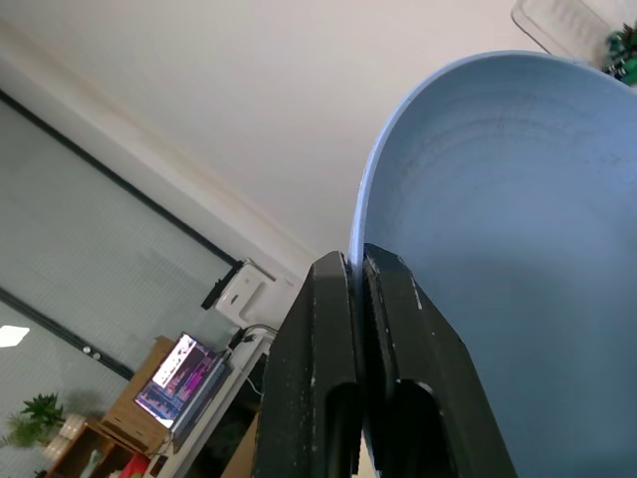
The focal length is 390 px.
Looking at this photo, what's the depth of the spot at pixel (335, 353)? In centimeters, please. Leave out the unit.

6.4

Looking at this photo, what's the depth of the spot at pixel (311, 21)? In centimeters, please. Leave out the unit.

79.5

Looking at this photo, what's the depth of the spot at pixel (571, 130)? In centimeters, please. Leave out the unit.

15.6

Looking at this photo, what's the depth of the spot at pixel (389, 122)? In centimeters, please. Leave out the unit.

10.4

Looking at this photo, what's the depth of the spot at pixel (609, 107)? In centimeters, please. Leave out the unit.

15.1

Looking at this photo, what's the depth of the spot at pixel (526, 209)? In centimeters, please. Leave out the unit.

14.9

